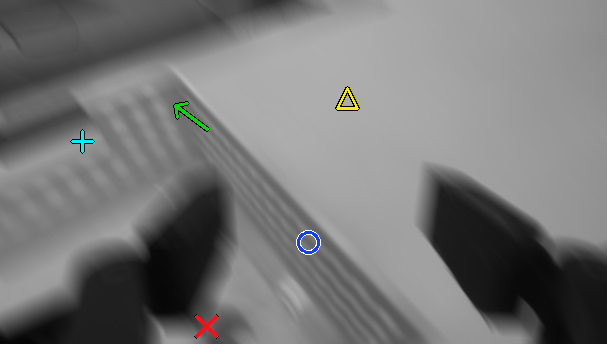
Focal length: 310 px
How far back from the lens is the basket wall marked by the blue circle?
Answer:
15.6 cm.
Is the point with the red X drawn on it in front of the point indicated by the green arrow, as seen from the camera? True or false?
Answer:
True.
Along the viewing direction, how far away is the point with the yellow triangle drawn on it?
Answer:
33.6 cm.
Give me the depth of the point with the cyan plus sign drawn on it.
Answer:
29.3 cm.
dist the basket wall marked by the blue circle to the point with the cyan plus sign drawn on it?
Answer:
26.2 cm.
